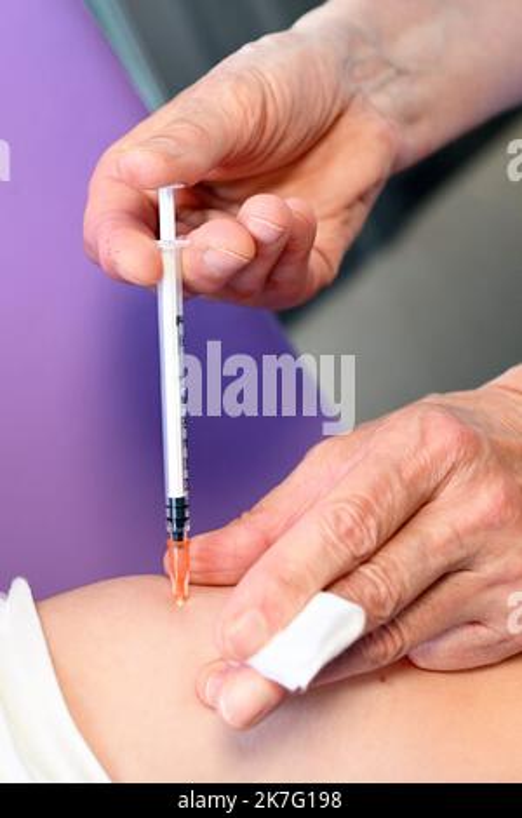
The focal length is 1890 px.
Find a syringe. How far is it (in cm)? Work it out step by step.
Pixel: (173, 397)
Edges: (166, 188), (180, 603)
Size in pixels = √((180 − 166)² + (603 − 188)²) = 415 px
Physical size ≈ 12.0 cm
Distance from the camera = focal length × physical size ÷ size in pixels = 1890 × 12.0 ÷ 415 = 54.7 cm
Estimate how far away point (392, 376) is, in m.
0.762
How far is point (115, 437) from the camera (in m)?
0.701
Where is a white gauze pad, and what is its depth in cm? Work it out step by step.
Pixel: (310, 641)
Edges: (265, 676), (355, 604)
Size in pixels = √((355 − 265)² + (676 − 604)²) = 115 px
Physical size ≈ 2.8 cm
Distance from the camera = focal length × physical size ÷ size in pixels = 1890 × 2.8 ÷ 115 = 46.0 cm
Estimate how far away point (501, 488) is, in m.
0.534
